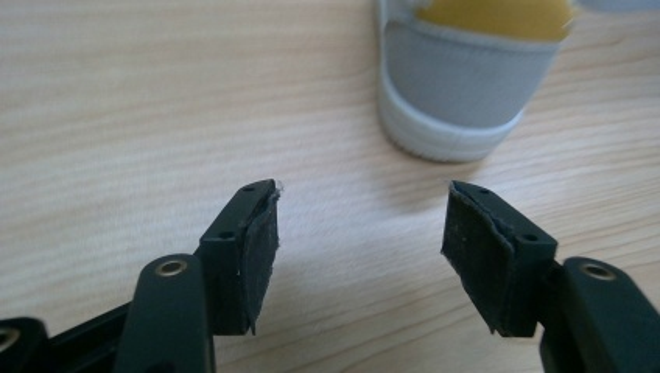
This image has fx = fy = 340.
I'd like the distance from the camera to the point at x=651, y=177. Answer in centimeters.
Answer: 15.2 centimeters
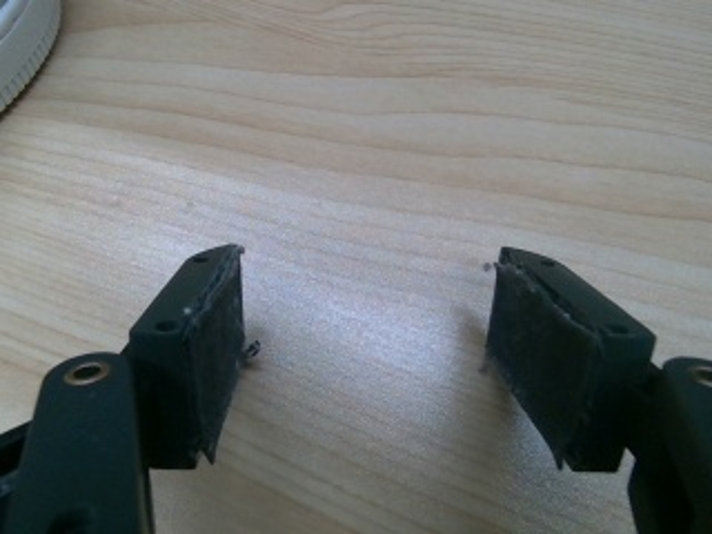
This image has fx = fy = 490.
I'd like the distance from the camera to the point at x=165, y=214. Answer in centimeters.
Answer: 12.1 centimeters
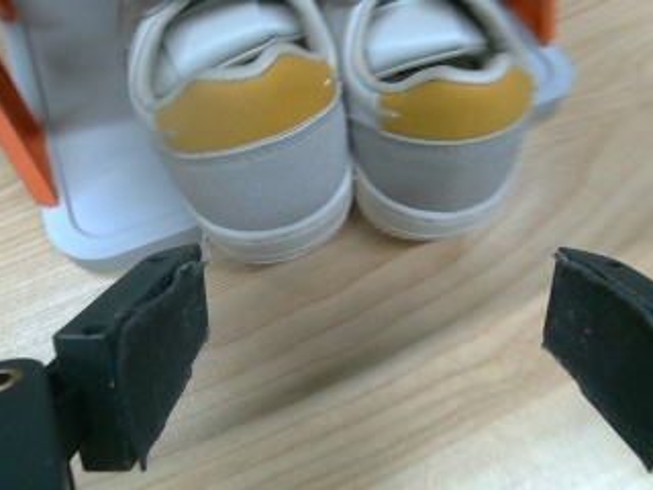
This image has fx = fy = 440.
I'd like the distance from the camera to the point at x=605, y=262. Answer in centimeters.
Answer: 8.6 centimeters
